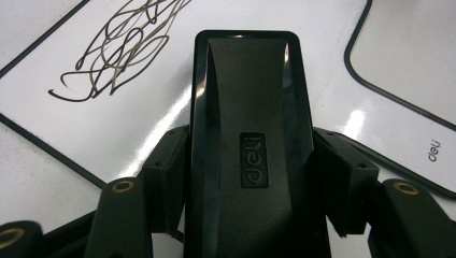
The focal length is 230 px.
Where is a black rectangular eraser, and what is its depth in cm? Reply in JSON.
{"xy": [255, 215], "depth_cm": 7.0}
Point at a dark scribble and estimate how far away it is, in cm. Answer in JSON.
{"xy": [128, 42], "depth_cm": 14.0}
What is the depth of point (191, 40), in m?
0.14
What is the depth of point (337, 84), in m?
0.14
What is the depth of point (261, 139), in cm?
7.9
